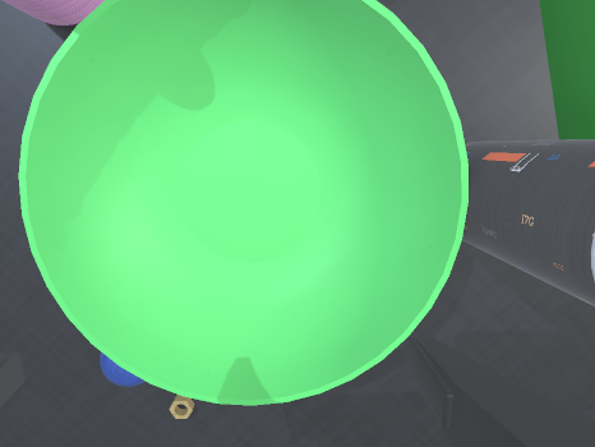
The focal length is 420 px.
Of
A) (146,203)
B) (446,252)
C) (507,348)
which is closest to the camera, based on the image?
(446,252)

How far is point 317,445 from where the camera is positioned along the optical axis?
26.9cm

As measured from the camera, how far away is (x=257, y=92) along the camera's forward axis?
221 millimetres

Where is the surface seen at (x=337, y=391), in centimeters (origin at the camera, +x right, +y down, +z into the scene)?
(2.5, 10.7, 26.3)

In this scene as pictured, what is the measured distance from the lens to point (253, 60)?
208mm

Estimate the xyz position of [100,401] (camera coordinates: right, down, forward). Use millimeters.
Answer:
(-128, 115, 255)

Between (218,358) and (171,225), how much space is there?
78 millimetres

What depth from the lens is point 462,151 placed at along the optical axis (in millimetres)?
181

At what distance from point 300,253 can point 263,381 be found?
0.073m

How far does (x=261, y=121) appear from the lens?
0.226 meters

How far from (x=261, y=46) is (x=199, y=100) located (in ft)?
0.138

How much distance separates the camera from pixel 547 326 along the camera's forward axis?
262 millimetres

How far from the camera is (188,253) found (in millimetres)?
235

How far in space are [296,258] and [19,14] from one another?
0.195 meters

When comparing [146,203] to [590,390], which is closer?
[146,203]

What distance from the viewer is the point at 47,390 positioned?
25.1cm

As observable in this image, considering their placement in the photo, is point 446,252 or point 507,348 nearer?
point 446,252
